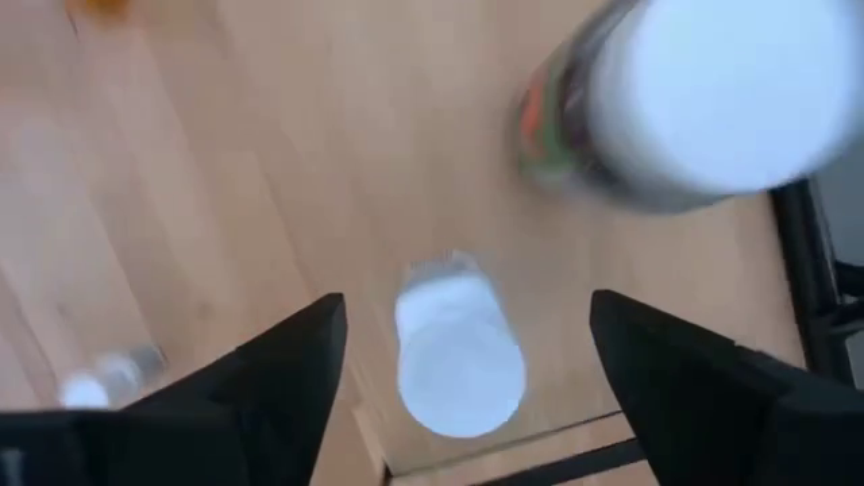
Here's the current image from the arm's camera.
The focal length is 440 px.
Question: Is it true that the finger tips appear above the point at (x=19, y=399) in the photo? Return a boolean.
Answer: True

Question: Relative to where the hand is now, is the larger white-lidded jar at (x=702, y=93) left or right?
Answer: right

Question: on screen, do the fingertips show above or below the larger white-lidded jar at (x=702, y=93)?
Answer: Below

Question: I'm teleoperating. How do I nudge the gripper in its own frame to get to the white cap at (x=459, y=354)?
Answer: Left: 0.2 cm, down: 2.7 cm and forward: 2.4 cm

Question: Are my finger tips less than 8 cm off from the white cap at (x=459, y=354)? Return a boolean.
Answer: True

